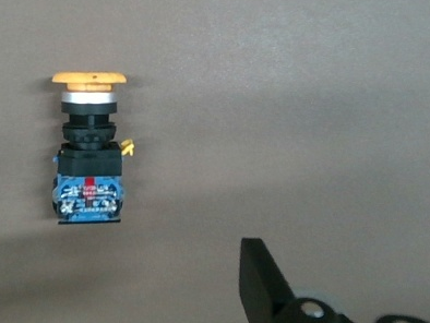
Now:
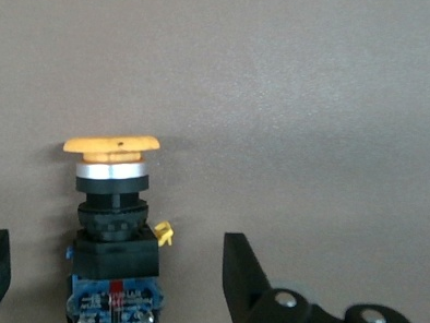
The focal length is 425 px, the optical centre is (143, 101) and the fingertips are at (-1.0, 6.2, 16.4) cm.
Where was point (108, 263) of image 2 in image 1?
[84, 165]
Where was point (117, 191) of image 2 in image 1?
[92, 113]
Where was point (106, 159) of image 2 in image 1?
[84, 89]
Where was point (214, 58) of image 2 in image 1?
[176, 13]
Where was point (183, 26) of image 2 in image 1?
out of view
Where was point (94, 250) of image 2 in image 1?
[73, 155]
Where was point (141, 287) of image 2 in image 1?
[108, 183]
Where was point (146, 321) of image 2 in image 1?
[111, 207]
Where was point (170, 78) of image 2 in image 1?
[139, 28]
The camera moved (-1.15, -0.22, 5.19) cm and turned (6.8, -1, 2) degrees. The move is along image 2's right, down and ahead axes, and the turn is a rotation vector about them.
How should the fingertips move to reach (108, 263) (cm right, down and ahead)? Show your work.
Same point in image 1: (84, 165)
Lens distortion: small
Without the rotation = (84, 165) rotated by (-6.8, 1, -2) degrees = (93, 220)
Parallax in y = 220 - 263 = -43 px
Pixels from centre = 220 - 101 = 119 px
Depth = (focal length * move down - pixels from centre * move ahead) / parallax = (425 * (-0.22) - 119 * 5.19) / (-43) = (-93.5 - 617.61) / (-43) = -711.11 / (-43) = 16.5 cm
Right of the camera = (x - centre x) * depth / focal length = (108 - 143) * 16.5 / 425 = -1.4 cm
Down from the camera = (y - centre y) * depth / focal length = (263 - 101) * 16.5 / 425 = 6.3 cm
From the fingertips = (right, down, depth) - fingertips = (-1.4, 6.3, 16.5) - (-1.0, 6.2, 16.4) = (-0.4, 0.1, 0.1) cm
Would closing now pinch that exact spot? yes
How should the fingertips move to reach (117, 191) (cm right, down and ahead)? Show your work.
Same point in image 1: (92, 113)
Lens distortion: small
Without the rotation = (92, 113) rotated by (-6.8, 1, -2) degrees = (100, 165)
Parallax in y = 165 - 191 = -26 px
Pixels from centre = 165 - 101 = 64 px
Depth = (focal length * move down - pixels from centre * move ahead) / parallax = (425 * (-0.22) - 64 * 5.19) / (-26) = (-93.5 - 332.16) / (-26) = -425.66 / (-26) = 16.4 cm
Right of the camera = (x - centre x) * depth / focal length = (117 - 143) * 16.4 / 425 = -1.0 cm
Down from the camera = (y - centre y) * depth / focal length = (191 - 101) * 16.4 / 425 = 3.5 cm
From the fingertips = (right, down, depth) - fingertips = (-1.0, 3.5, 16.4) - (-1.0, 6.2, 16.4) = (0.0, -2.7, 0.0) cm
Would closing now pinch that exact spot? no
